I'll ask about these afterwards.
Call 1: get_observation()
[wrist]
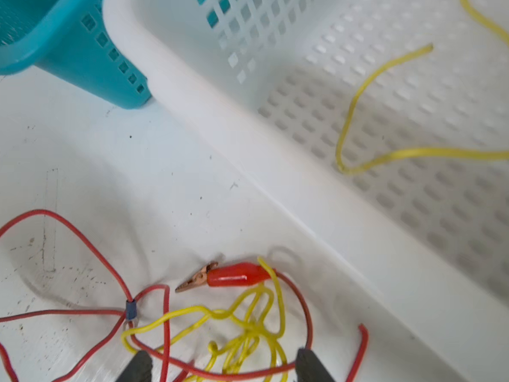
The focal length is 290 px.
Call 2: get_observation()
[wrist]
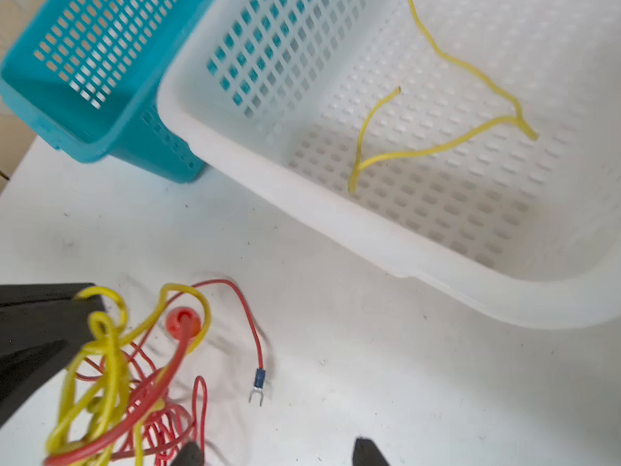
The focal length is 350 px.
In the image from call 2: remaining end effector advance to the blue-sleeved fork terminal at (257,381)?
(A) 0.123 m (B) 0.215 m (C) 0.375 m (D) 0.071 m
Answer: A
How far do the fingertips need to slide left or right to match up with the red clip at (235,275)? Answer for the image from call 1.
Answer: 0.009 m right
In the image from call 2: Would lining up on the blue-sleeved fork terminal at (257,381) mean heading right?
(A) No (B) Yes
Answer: A
